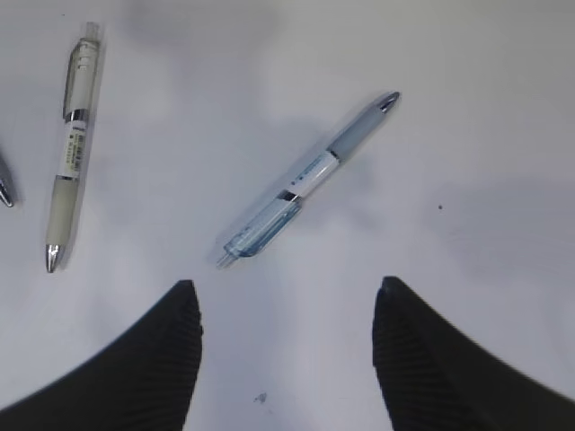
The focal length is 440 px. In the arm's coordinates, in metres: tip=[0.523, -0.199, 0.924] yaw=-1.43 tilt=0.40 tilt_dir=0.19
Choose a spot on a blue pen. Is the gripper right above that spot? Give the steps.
Blue pen: pixel (305, 180)
Spot straight below the gripper: (284, 235)
Offset right in the image: about 0.013 m
Offset up in the image: about 0.033 m
Image right, in the arm's axes = (cos(yaw), sin(yaw)) = (cos(-1.43), sin(-1.43)) = (0.140, -0.990)
Image up, in the arm's axes = (-sin(yaw), cos(yaw)) = (0.990, 0.140)
Move = offset right * image right + offset up * image up = 0.013 * (0.140, -0.990) + 0.033 * (0.990, 0.140) = (0.034, -0.008) m
New position = tip + move = (0.523, -0.199) + (0.034, -0.008) = (0.557, -0.207) m
Distance to move = sqrt(0.034^2 + (-0.008)^2) = 0.035 m
Lined up (within 0.02 m)? 0.035 >= 0.02, so no
